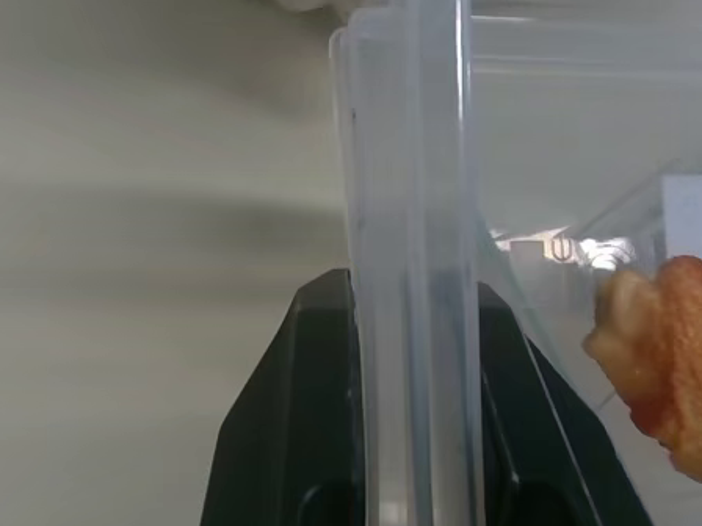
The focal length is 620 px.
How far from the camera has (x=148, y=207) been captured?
16.7cm

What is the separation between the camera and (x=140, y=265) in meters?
0.163

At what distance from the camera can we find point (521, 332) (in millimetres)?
75

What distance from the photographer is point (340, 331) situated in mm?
73

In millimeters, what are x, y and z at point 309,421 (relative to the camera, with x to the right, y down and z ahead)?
(-4, 16, 64)

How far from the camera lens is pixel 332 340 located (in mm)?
72

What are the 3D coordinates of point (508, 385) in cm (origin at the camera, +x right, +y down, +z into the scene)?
(1.7, 1.4, 6.9)

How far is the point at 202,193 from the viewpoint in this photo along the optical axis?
172mm

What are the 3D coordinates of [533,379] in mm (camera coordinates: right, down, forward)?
(20, 13, 70)

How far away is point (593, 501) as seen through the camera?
0.197 feet

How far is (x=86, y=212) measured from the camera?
0.531 ft

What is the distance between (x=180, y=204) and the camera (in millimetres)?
170

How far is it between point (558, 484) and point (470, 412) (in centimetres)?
1.2
